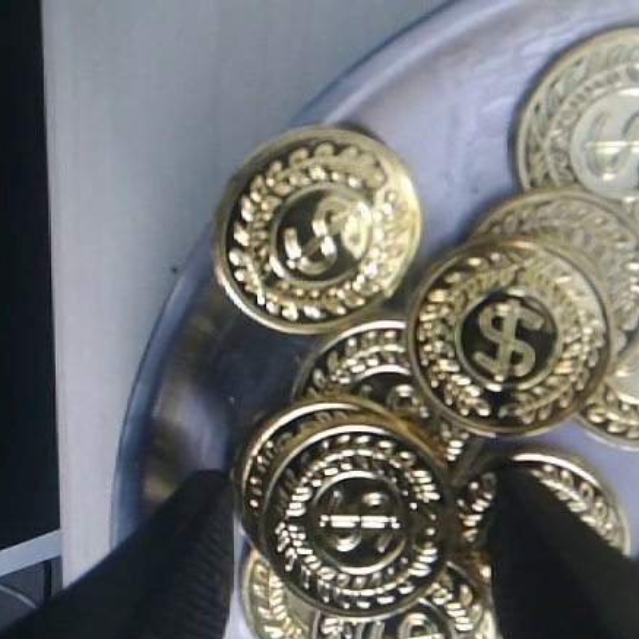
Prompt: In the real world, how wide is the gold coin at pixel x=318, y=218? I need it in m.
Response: The gold coin at pixel x=318, y=218: about 0.032 metres.

